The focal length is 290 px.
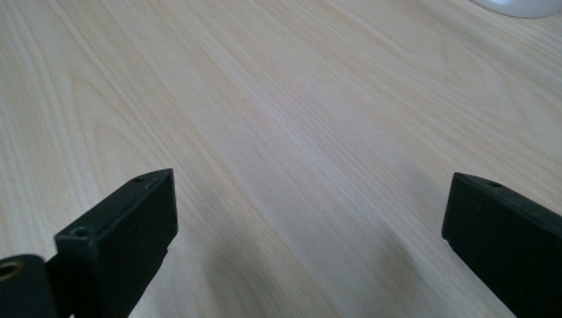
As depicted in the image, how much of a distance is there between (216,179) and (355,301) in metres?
0.075

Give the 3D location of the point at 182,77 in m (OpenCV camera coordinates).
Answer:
(-0.054, -0.045, 0.159)

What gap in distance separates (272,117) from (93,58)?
114 mm

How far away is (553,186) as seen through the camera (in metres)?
0.126

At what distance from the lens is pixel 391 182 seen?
128 millimetres

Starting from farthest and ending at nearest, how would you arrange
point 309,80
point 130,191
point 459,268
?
point 309,80 → point 459,268 → point 130,191

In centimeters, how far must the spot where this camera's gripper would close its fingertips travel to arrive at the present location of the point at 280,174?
2.0

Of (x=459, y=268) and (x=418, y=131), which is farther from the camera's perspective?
(x=418, y=131)

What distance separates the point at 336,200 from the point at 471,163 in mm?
66

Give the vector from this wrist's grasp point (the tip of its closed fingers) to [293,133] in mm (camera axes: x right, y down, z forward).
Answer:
(-2, -19, 28)

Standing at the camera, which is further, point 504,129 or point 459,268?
point 504,129

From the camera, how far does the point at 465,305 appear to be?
0.104 m

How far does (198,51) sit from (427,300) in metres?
0.167

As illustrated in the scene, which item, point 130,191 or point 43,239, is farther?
point 43,239

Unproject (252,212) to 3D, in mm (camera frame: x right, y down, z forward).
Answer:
(-12, 23, 122)

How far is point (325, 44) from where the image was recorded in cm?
17.0

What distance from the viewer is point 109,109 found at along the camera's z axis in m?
0.149

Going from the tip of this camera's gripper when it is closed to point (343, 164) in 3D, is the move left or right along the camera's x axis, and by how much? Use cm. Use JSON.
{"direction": "right", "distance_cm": 2.0}

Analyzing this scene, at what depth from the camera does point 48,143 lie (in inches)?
5.49

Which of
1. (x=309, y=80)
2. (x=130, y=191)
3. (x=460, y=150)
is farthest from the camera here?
(x=309, y=80)

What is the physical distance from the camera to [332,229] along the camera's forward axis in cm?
11.8

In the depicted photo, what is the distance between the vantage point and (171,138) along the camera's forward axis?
0.459ft

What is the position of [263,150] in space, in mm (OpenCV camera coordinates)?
(-8, -4, 136)

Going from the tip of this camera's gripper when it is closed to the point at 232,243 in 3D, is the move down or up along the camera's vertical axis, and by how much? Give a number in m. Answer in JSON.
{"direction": "down", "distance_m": 0.027}

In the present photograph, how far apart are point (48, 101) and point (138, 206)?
13.2cm

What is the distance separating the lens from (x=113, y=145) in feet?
0.454

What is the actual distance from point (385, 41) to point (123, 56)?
155 millimetres
